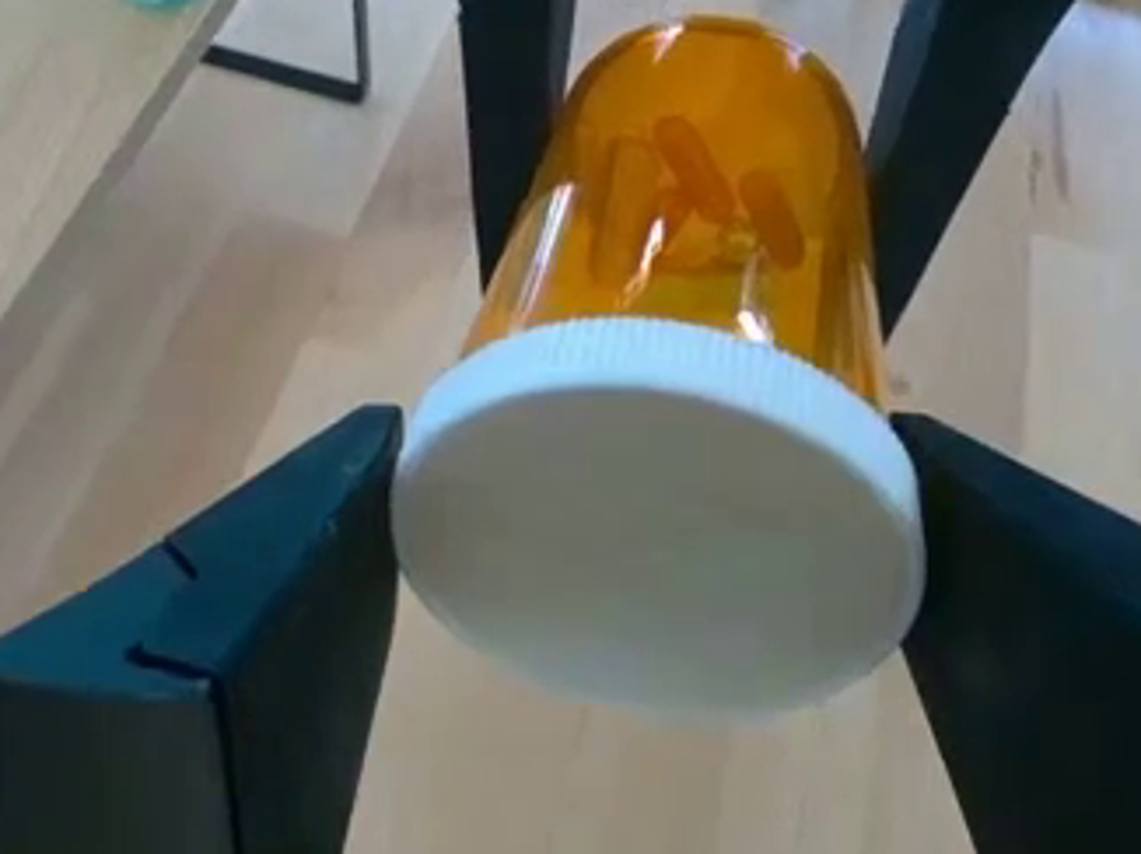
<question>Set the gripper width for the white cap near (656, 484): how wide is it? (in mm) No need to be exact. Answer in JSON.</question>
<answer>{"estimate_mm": 43}</answer>
